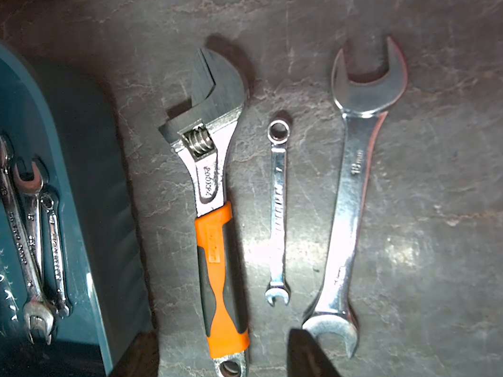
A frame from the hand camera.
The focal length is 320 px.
Q: In the camera's picture, would you move the gripper up or down to point at the adjustable wrench at pixel x=197, y=134?
[A] down [B] up
A: B
Q: Estimate the distance from the camera to the open-end wrench at pixel x=49, y=197.
[A] 0.117 m [B] 0.058 m [C] 0.235 m
A: C
Q: What advance is still needed to bring the fingertips level with the adjustable wrench at pixel x=197, y=134?
[A] 0.109 m [B] 0.526 m [C] 0.050 m [D] 0.240 m
A: A
Q: what's the side-to-side gap from the fingers to the adjustable wrench at pixel x=197, y=134
A: 0.014 m left
Q: How far must the arm move sideways so the gripper is aligned with the open-end wrench at pixel x=49, y=197?
[A] 0.127 m left [B] 0.127 m right
A: A
